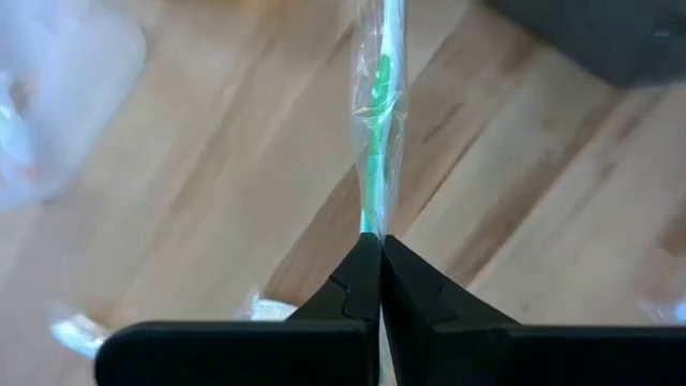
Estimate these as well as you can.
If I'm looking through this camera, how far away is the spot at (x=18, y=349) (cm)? 21.8 cm
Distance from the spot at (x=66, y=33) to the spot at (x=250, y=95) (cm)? 11.0 cm
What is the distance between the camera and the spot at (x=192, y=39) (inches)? 7.4 in
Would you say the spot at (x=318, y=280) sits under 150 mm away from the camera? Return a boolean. False
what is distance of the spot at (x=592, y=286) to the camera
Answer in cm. 17.6 cm
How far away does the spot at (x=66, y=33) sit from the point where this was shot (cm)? 19.1 cm
